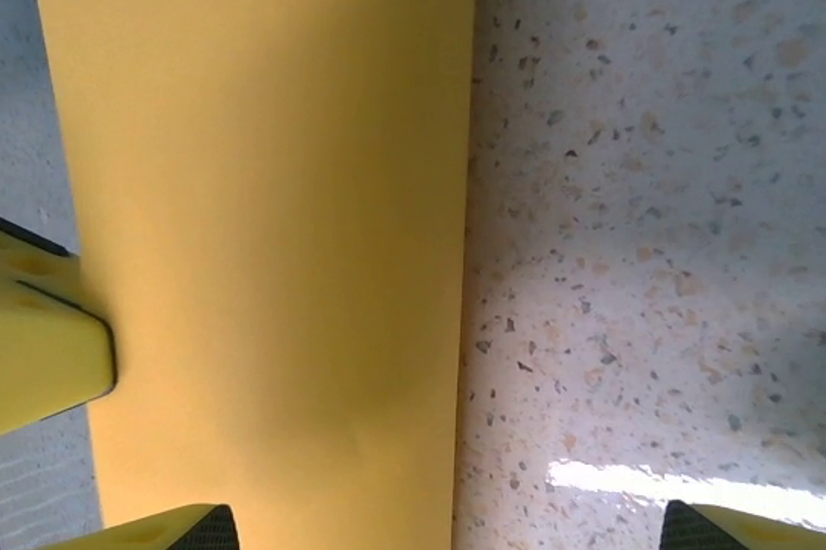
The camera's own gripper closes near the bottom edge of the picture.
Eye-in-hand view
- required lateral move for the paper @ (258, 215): left
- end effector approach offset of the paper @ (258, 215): 27 mm
